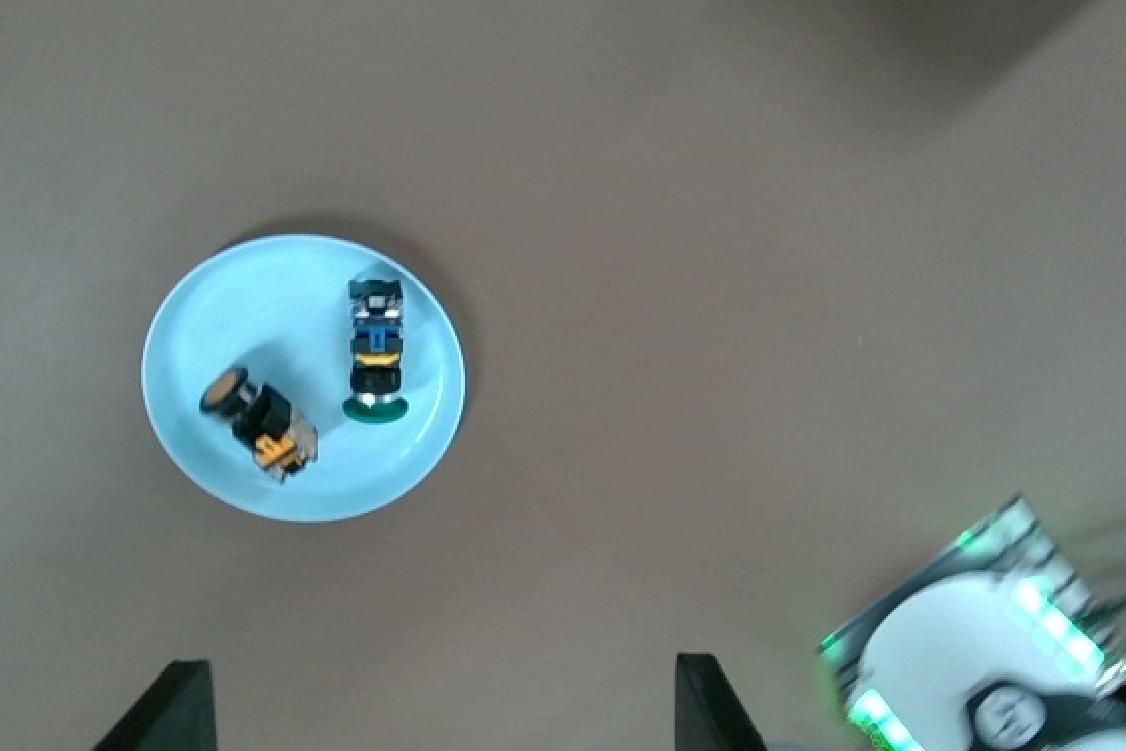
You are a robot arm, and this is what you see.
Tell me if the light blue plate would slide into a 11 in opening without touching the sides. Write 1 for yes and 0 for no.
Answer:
1
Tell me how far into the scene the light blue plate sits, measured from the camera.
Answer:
17.7 in
